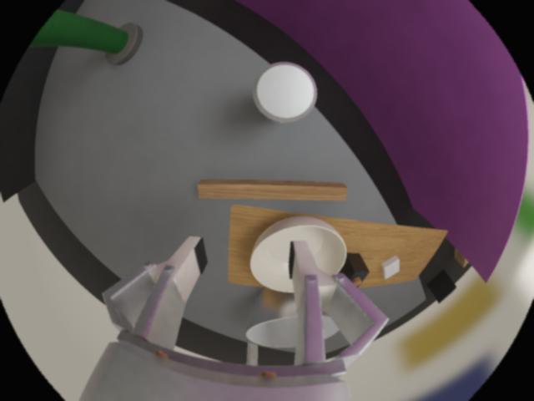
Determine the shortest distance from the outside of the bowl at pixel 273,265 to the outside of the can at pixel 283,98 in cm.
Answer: 14.9
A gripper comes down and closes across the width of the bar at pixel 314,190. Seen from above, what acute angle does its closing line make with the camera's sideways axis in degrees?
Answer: 88
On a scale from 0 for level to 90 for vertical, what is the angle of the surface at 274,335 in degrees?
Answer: 84
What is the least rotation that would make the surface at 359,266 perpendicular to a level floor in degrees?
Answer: 0
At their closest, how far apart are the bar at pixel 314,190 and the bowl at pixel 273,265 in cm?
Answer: 2.8
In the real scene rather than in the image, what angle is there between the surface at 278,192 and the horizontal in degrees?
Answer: 0
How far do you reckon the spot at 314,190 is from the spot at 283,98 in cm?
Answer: 18.2
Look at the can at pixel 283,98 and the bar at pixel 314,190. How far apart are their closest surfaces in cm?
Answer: 9.9
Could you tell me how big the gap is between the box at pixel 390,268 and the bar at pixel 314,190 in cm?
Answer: 28.0
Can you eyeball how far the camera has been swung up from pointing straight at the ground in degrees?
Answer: 27
